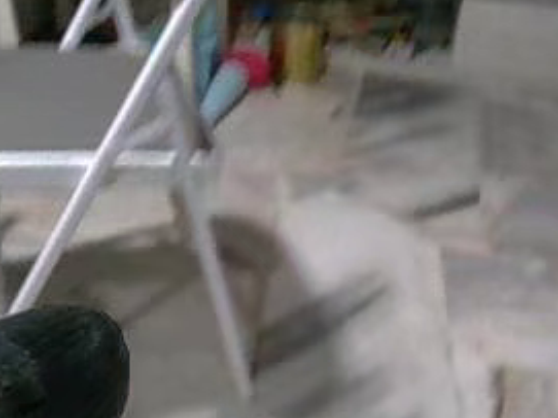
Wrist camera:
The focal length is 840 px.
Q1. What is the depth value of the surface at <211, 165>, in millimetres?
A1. 1009mm

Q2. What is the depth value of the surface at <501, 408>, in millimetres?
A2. 1199mm

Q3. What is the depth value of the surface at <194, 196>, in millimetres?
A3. 998mm

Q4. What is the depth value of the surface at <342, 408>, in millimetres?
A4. 1180mm

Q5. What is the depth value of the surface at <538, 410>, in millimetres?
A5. 1200mm

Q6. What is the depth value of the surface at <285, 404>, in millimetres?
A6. 1181mm

